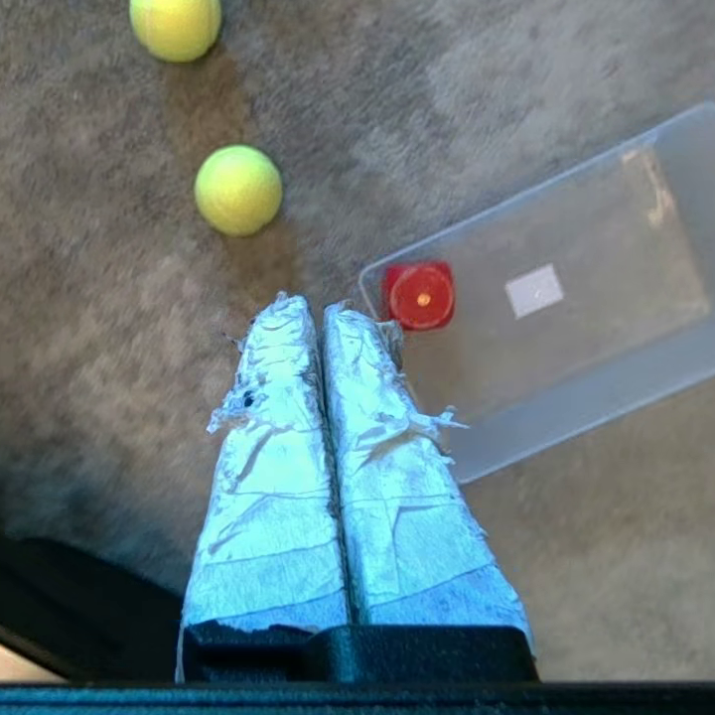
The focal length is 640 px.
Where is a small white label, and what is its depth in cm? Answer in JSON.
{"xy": [534, 291], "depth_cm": 52.2}
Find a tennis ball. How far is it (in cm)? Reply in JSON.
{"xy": [239, 180], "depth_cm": 46.3}
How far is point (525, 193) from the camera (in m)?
0.506
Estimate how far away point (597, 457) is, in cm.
54.8
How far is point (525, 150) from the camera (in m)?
0.503
